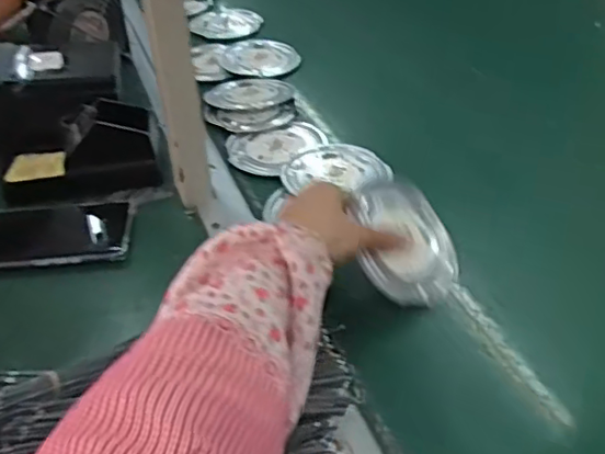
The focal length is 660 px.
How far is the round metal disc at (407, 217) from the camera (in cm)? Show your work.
Opposite edges: (402, 179), (402, 306)
Physical span ≈ 10.4 cm
Apparent span = 306 - 179 = 127 px
Distance from the camera = focal length × physical span / apparent span = 660 × 10.4 / 127 = 54.0 cm
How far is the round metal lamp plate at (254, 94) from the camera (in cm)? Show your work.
Opposite edges: (203, 95), (294, 94)
Physical span ≈ 11.5 cm
Apparent span = √((294 - 203)² + (95 - 94)²) = 91 px
Distance from the camera = focal length × physical span / apparent span = 660 × 11.5 / 91 = 83.4 cm
